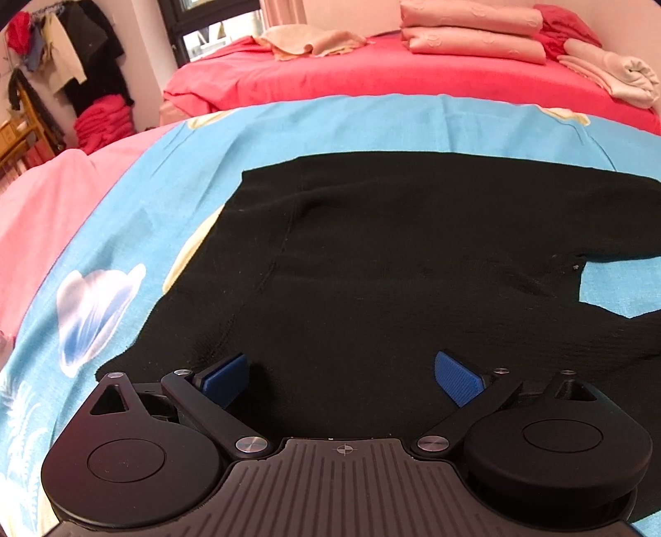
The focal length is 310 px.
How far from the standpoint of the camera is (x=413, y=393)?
134mm

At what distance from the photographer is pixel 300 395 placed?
0.143 m

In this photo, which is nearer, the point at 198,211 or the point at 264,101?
the point at 198,211

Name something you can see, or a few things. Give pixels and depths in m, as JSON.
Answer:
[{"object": "black pants", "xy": [393, 264], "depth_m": 0.198}, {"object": "blue floral sheet", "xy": [136, 231], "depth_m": 0.265}]

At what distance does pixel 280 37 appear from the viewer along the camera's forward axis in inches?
33.11

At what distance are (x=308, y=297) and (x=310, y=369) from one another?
0.050 metres

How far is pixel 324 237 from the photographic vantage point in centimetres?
22.7

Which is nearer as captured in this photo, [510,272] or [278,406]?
[278,406]

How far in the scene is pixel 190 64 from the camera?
819mm

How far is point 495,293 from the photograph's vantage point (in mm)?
157

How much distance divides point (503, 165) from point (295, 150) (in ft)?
0.714

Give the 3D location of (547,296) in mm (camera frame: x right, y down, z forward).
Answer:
(117, 10, 148)

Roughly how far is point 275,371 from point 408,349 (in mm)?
70

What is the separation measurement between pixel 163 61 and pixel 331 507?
2.149m

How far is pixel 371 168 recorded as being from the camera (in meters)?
0.270

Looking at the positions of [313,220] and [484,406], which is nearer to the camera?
[484,406]

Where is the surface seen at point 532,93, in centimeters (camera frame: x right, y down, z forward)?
(53.3, -52.1, 62.4)

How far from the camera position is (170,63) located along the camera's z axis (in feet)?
4.445
